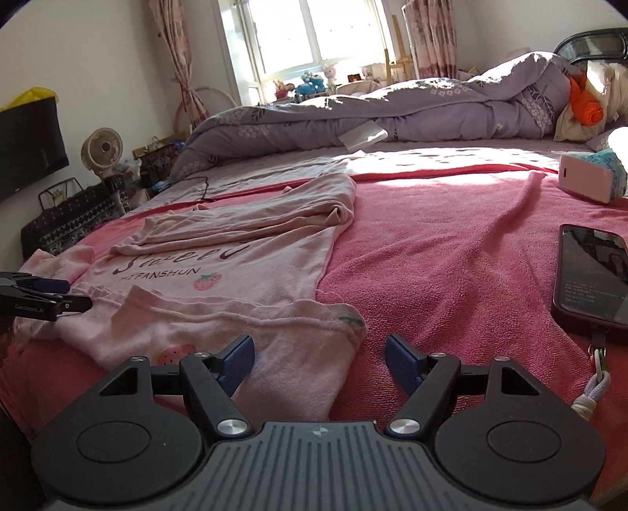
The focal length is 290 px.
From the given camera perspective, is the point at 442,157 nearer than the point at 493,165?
No

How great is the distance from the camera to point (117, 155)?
4.432ft

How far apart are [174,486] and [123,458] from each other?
13 mm

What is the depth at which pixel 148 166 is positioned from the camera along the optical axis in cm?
174.9

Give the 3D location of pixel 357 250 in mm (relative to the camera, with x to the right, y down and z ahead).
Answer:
(34, -19, 265)

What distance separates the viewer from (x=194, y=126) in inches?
92.12

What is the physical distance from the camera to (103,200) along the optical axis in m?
1.407

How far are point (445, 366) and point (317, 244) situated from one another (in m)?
0.198

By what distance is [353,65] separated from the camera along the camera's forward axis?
100.33 inches

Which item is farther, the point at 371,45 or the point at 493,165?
the point at 371,45

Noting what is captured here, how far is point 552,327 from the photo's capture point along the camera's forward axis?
0.410 feet

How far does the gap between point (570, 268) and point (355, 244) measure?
19.4cm

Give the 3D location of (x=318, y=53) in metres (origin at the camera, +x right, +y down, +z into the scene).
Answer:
(-0.012, -2.349, 2.546)

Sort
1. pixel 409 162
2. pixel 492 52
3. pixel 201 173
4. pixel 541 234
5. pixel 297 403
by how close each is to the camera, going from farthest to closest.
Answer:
pixel 492 52 → pixel 201 173 → pixel 409 162 → pixel 541 234 → pixel 297 403

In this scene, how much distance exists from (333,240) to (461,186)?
0.285 meters

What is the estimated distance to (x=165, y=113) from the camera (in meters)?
2.301

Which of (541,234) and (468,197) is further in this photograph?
(468,197)

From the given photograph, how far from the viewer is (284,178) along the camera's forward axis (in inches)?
27.08

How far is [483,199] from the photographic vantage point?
35.6cm

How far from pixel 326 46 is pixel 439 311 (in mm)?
3372

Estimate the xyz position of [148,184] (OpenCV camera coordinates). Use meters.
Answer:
(-1.232, -0.618, 1.789)

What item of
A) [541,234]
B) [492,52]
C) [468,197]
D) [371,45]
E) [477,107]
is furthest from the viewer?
[371,45]

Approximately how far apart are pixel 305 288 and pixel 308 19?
3458 millimetres
